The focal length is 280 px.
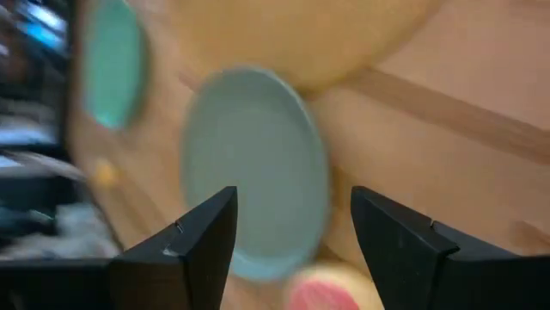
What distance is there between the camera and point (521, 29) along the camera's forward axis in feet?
0.431

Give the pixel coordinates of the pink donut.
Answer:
(322, 293)

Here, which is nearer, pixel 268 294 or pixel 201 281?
pixel 201 281

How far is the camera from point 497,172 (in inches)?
5.57

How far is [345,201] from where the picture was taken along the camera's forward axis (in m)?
0.196

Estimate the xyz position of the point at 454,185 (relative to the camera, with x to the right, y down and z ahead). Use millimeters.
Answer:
(100, 17, 154)

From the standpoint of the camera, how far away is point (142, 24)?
0.349 meters

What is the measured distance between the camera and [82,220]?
55.0 cm

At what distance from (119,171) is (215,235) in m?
0.413

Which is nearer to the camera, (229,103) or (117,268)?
(117,268)

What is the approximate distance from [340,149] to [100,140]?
43.3cm

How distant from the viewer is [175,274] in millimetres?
53

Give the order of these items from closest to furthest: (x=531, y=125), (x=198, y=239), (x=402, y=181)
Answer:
(x=198, y=239), (x=531, y=125), (x=402, y=181)

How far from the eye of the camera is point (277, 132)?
230mm

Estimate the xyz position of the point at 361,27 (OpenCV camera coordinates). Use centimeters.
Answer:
(5.6, -8.2, 18.0)

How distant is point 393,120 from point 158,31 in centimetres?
28.8

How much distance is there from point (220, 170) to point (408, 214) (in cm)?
22.5

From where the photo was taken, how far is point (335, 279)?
20.0cm
